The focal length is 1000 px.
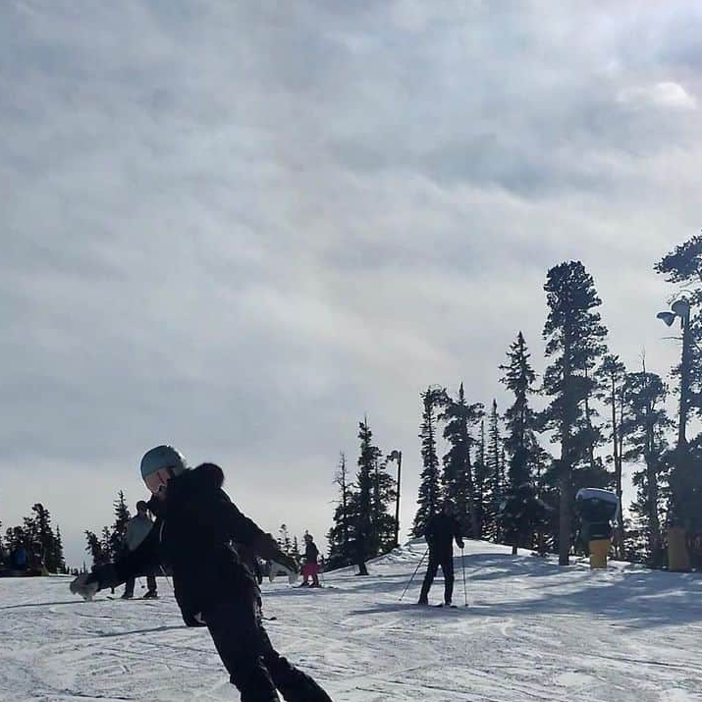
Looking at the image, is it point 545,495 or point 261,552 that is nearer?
point 261,552

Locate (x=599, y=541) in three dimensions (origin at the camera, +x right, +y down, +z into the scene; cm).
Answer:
(818, 629, 3279)

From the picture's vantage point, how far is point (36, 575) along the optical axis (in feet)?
126

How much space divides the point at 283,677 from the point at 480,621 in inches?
382

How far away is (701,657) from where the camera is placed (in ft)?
34.2

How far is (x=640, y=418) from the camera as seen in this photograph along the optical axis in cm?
6449

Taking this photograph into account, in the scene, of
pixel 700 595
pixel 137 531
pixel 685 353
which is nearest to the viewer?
pixel 137 531

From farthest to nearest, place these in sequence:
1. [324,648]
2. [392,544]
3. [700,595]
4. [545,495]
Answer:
[392,544], [545,495], [700,595], [324,648]

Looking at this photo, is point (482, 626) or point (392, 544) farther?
point (392, 544)

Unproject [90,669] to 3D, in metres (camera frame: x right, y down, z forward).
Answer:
(-2.54, 3.10, 9.52)

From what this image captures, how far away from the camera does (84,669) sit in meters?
9.51

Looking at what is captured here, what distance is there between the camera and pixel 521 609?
58.3 ft

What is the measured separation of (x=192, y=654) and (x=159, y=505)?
5369 mm

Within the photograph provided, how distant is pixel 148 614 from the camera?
16.4 metres

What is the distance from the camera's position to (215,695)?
789 centimetres

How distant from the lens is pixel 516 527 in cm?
5777

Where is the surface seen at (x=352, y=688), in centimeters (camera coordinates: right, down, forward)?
(2, 281, 815)

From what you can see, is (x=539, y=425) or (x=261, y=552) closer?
(x=261, y=552)

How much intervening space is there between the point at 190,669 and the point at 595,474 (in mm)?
42260

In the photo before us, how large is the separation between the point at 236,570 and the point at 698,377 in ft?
121

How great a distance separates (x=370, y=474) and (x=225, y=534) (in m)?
72.2

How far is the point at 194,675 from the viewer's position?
9.05m

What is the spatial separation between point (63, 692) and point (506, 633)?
6666mm
